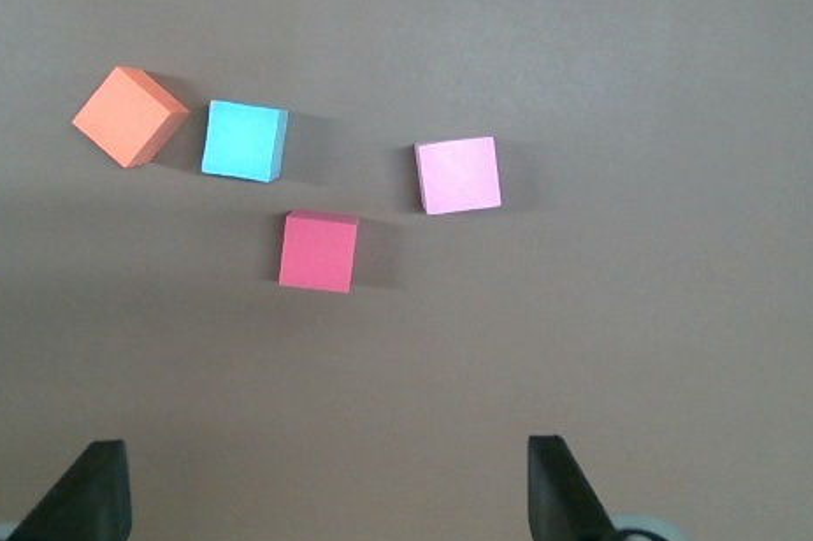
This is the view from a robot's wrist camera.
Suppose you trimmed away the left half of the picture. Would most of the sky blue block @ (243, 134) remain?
no
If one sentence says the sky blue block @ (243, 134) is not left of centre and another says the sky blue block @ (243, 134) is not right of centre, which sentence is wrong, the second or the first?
the first
